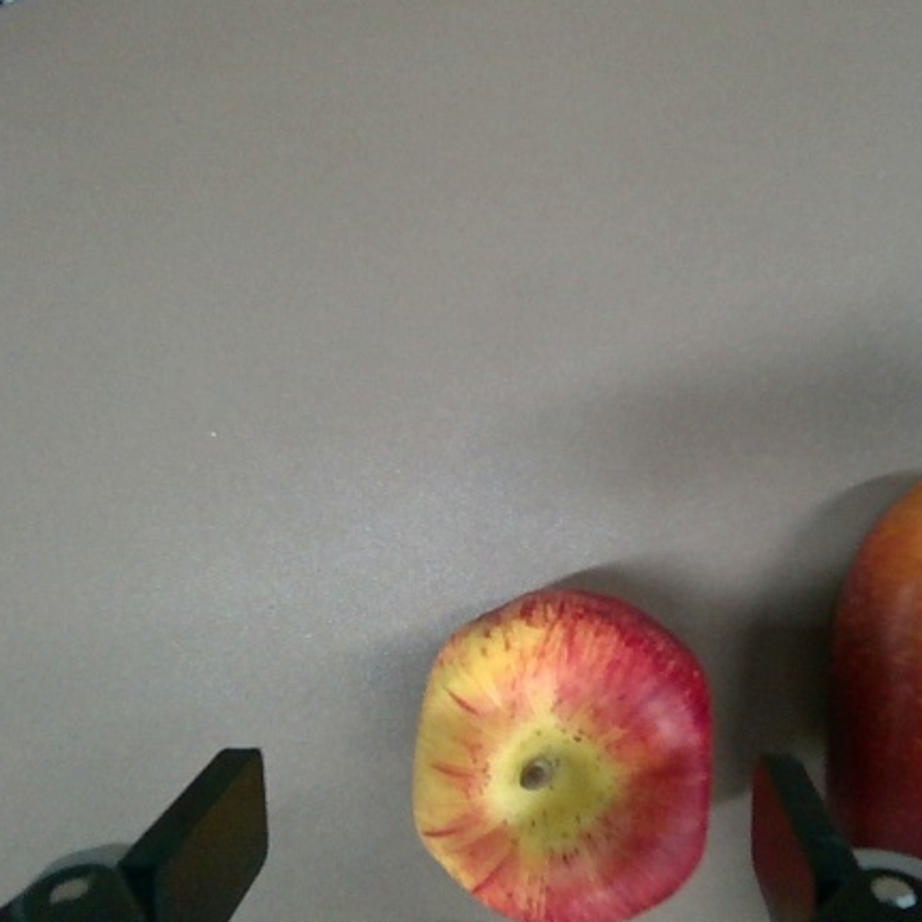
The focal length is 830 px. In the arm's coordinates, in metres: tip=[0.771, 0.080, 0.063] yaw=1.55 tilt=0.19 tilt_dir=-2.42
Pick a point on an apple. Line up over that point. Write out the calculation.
Apple: at (561, 784)
Going straight down, the gripper lands at: (511, 793)
Offset right in the picture: about 0.010 m
Offset up in the picture: about 0.002 m
Picture right, in the arm's axes = (cos(yaw), sin(yaw)) = (cos(1.55), sin(1.55)) = (0.021, 1.000)
Picture up, in the arm's axes = (-sin(yaw), cos(yaw)) = (-1.000, 0.021)
Move = offset right * picture right + offset up * picture up = 0.010 * (0.021, 1.000) + 0.002 * (-1.000, 0.021) = (-0.002, 0.010) m
Target = tip + move = (0.771, 0.080) + (-0.002, 0.010) = (0.769, 0.090) m
Distance to move = sqrt((-0.002)^2 + 0.010^2) = 0.010 m
Lined up before moving (within 0.02 m)? 0.010 < 0.02, so yes
